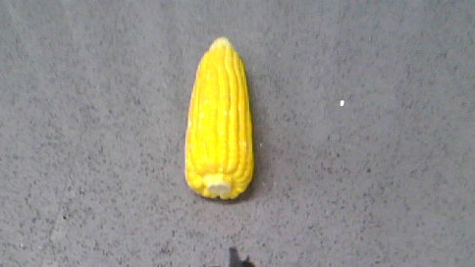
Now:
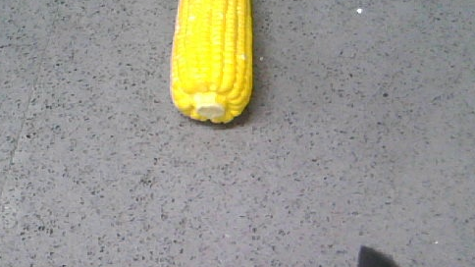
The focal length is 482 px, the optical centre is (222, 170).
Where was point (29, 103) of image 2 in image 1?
[65, 190]
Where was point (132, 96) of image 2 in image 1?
[153, 180]
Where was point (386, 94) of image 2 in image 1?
[369, 170]
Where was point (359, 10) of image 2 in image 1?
[342, 102]
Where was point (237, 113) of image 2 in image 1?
[242, 190]
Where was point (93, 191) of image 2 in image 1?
[120, 262]
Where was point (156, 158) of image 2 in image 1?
[174, 231]
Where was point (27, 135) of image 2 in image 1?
[64, 217]
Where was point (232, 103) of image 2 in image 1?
[237, 181]
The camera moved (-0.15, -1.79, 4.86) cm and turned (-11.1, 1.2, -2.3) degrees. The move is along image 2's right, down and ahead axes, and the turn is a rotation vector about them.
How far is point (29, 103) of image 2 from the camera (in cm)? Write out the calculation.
Match in image 1: (65, 190)
Lens distortion: small
Without the rotation = (65, 190) rotated by (11.1, -1.2, 2.3) degrees = (53, 89)
Shift in x = 53 - 29 = 24 px
Pixels from centre = 53 - 222 = -169 px
Depth = (focal length · move right - pixels from centre · move ahead) / shift = (482 · (-0.15) - (-169) · 4.86) / 24 = (-72.3 - (-821.34)) / 24 = 749.04 / 24 = 31.2 cm
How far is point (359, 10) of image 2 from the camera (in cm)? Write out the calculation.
Match in image 1: (342, 102)
Lens distortion: small
Without the rotation = (342, 102) rotated by (11.1, -1.2, 2.3) degrees = (341, 8)
Shift in x = 341 - 359 = -18 px
Pixels from centre = 341 - 222 = 119 px
Depth = (focal length · move right - pixels from centre · move ahead) / shift = (482 · (-0.15) - 119 · 4.86) / (-18) = (-72.3 - 578.34) / (-18) = -650.64 / (-18) = 36.1 cm
